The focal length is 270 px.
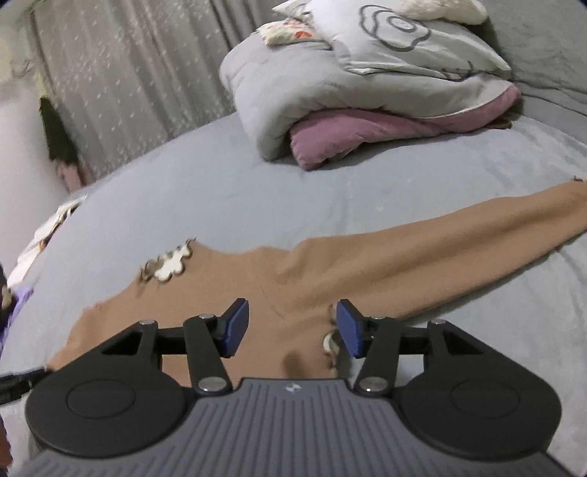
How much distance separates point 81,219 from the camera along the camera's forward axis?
0.804 m

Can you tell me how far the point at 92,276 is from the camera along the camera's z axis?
0.419 m

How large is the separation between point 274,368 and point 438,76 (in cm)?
49.6

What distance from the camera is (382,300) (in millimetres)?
197

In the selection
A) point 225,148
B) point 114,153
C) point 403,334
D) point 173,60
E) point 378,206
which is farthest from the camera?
point 114,153

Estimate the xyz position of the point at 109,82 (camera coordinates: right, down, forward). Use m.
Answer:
(-1.647, -1.410, 1.708)

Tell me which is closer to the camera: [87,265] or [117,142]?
[87,265]

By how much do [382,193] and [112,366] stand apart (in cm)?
33.5

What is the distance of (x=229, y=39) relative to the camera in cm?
175.2

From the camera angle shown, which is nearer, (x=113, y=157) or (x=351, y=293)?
(x=351, y=293)

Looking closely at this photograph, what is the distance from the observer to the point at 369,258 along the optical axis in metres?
0.239

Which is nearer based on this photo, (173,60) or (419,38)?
(419,38)

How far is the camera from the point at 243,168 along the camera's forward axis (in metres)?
0.560

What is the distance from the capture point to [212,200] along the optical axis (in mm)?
479

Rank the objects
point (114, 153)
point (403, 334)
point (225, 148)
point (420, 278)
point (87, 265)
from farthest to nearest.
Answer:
1. point (114, 153)
2. point (225, 148)
3. point (87, 265)
4. point (420, 278)
5. point (403, 334)

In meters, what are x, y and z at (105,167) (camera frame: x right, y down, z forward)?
(-1.840, -0.711, 2.129)

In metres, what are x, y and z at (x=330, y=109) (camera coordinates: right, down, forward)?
(0.058, -0.215, 0.409)

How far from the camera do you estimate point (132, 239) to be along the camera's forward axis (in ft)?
1.548

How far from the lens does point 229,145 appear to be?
75.3cm

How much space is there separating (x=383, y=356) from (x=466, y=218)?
0.221m

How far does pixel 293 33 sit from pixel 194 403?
62.3cm

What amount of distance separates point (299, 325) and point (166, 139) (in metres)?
2.448

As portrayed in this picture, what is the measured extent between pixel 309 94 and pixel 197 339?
0.409 metres
